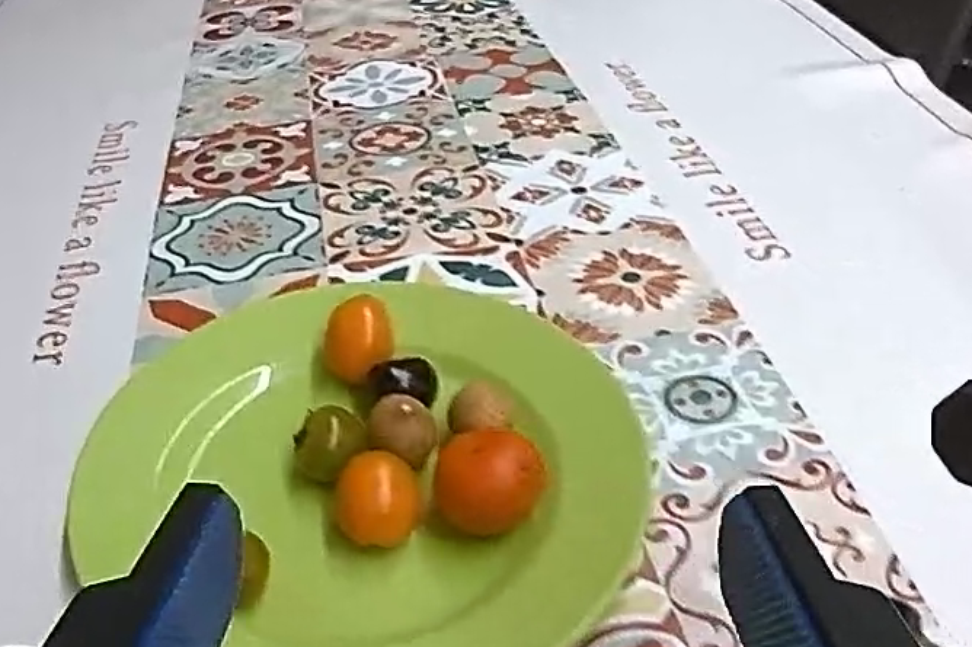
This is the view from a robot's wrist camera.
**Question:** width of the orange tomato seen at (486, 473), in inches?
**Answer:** ~1.5in

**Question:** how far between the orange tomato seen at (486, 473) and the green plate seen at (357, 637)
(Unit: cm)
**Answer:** ~7.2cm

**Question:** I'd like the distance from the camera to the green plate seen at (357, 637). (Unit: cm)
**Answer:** ~27.9cm

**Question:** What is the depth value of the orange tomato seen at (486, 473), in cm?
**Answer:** ~30.2cm

